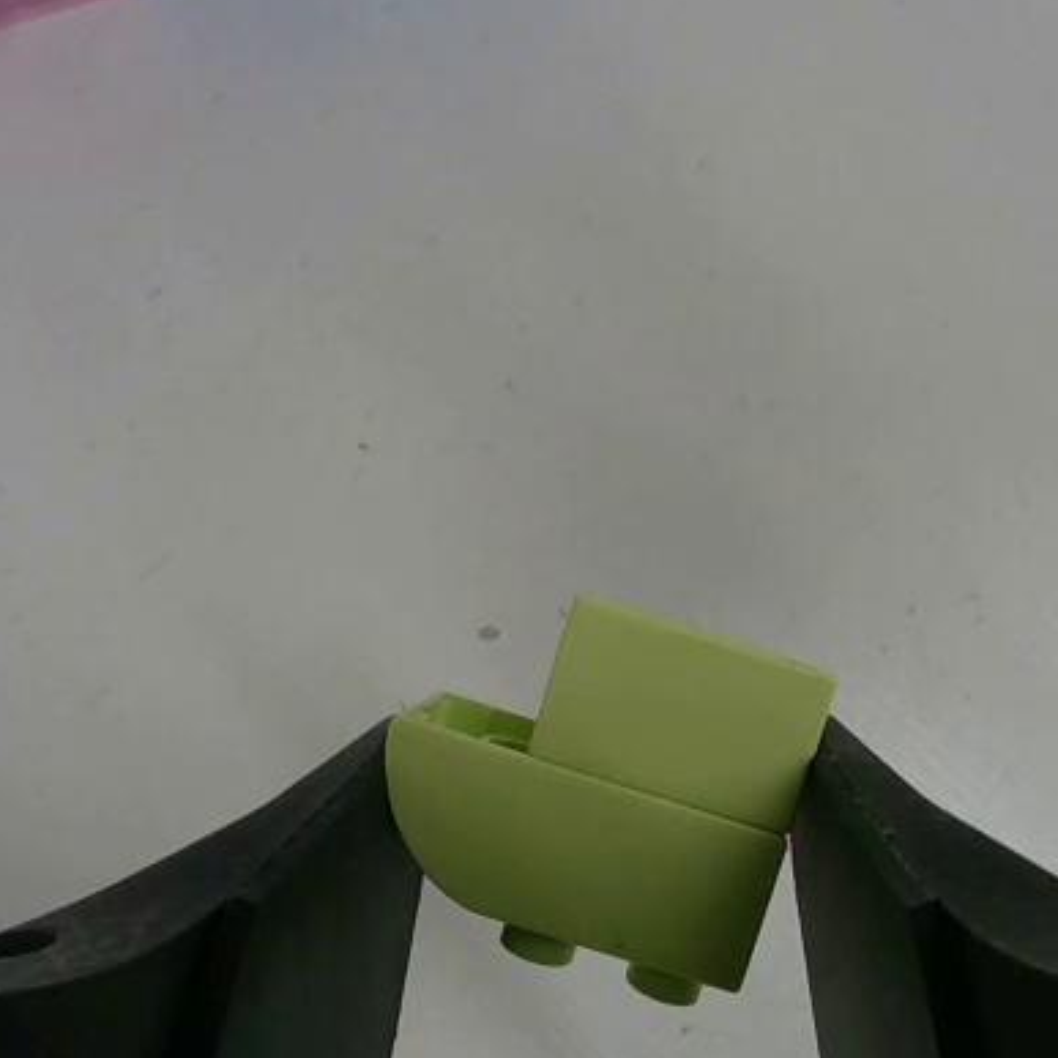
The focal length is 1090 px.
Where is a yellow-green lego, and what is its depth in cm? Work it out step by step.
Position in the image: (616, 824)
Opposite edges: (394, 725), (782, 847)
Size in the image = √((782 − 394)² + (847 − 725)²) = 407 px
Actual size ≈ 4.7 cm
Depth = focal length × actual size ÷ size in the image = 1090 × 4.7 ÷ 407 = 12.6 cm
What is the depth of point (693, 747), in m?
0.12
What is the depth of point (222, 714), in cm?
30.7
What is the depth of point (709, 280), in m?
0.35
